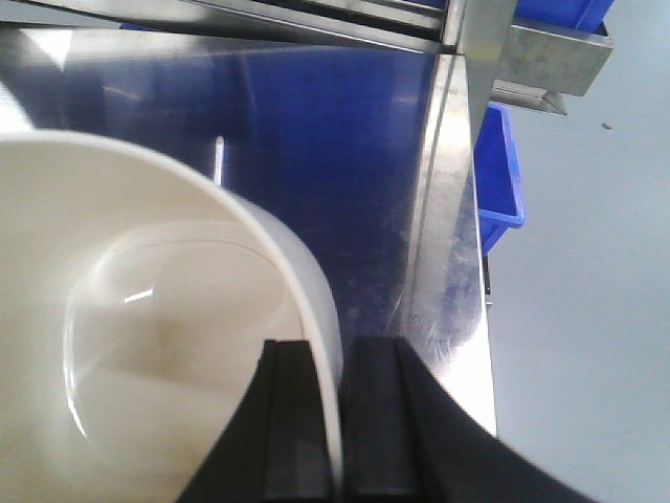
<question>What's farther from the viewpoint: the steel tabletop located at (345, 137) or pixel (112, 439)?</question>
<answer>the steel tabletop located at (345, 137)</answer>
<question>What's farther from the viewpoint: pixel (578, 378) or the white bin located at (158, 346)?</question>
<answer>pixel (578, 378)</answer>
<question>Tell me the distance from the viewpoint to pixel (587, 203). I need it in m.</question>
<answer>1.709 m</answer>
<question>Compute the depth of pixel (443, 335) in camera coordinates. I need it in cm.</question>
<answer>34.0 cm</answer>
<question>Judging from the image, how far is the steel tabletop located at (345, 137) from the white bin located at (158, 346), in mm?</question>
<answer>322 mm</answer>
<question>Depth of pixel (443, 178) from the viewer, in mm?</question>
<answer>433 mm</answer>
